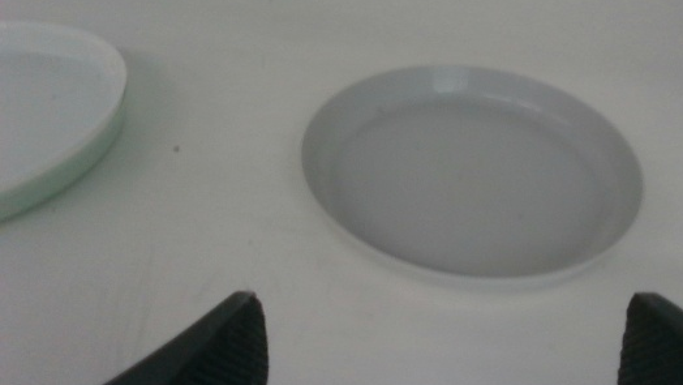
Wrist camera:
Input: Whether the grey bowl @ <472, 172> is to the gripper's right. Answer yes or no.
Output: yes
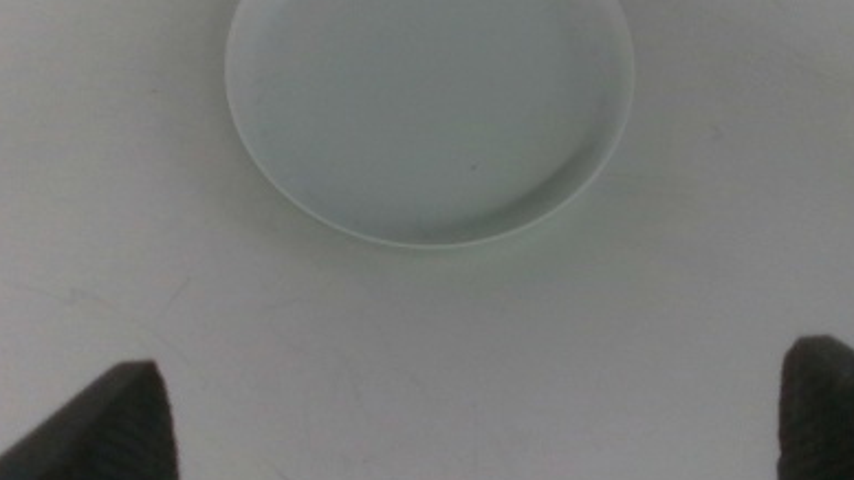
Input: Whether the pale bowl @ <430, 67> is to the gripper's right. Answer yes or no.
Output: no
